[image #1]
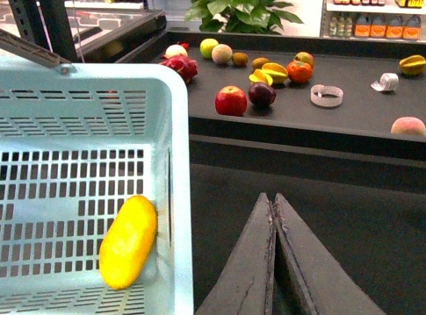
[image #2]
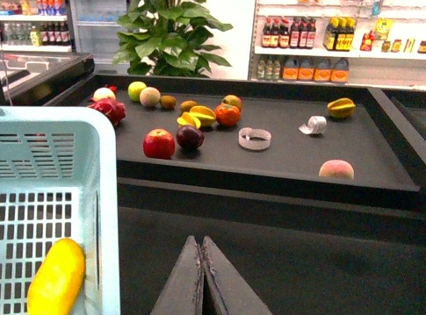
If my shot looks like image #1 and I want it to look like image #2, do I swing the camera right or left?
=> right
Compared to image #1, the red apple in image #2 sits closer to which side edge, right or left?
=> left
